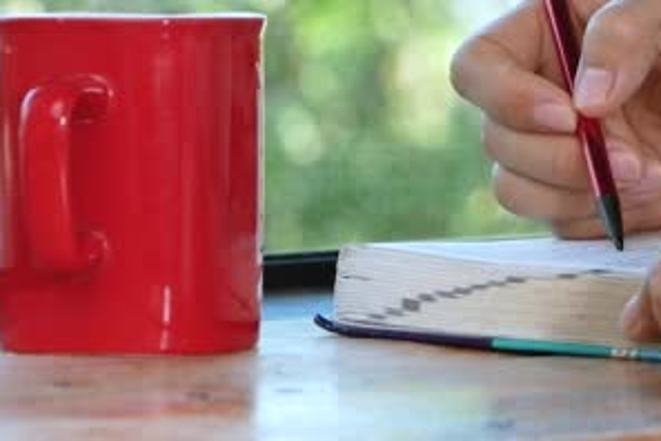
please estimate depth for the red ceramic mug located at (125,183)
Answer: about 97.6 centimetres
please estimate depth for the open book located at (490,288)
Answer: about 100.4 centimetres
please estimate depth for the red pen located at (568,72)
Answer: about 114.4 centimetres
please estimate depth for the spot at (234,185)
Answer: about 99.2 centimetres
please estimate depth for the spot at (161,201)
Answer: about 97.7 centimetres
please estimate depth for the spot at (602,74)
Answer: about 111.4 centimetres
